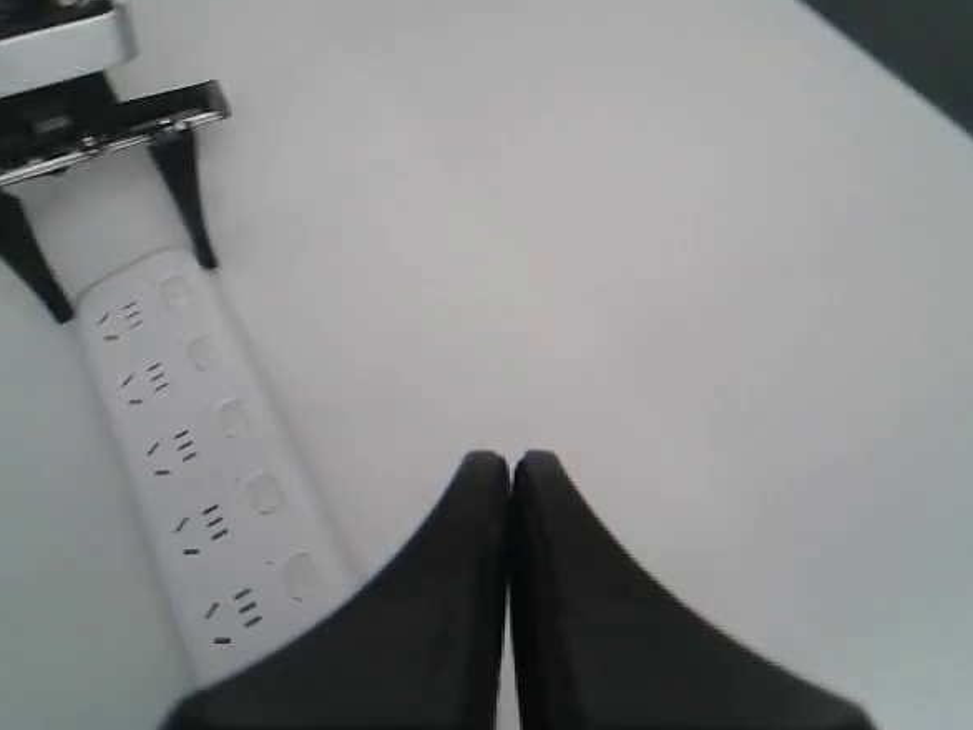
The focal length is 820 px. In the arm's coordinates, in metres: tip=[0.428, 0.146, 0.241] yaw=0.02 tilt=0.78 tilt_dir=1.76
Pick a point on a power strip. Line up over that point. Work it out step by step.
Power strip: at (161, 442)
Spot straight below the gripper: (585, 637)
Offset right in the picture ≈ -0.196 m
Offset up in the picture ≈ 0.086 m
Picture right, in the arm's axes = (cos(yaw), sin(yaw)) = (cos(0.02), sin(0.02)) = (1.000, 0.020)
Picture up, in the arm's axes = (-sin(yaw), cos(yaw)) = (-0.020, 1.000)
Move = offset right * picture right + offset up * picture up = -0.196 * (1.000, 0.020) + 0.086 * (-0.020, 1.000) = (-0.198, 0.082) m
New position = tip + move = (0.428, 0.146) + (-0.198, 0.082) = (0.230, 0.228) m
Length of the move = sqrt((-0.198)^2 + 0.082^2) = 0.214 m
Lined up to begin with (within 0.02 m)? 0.214 >= 0.02, so no
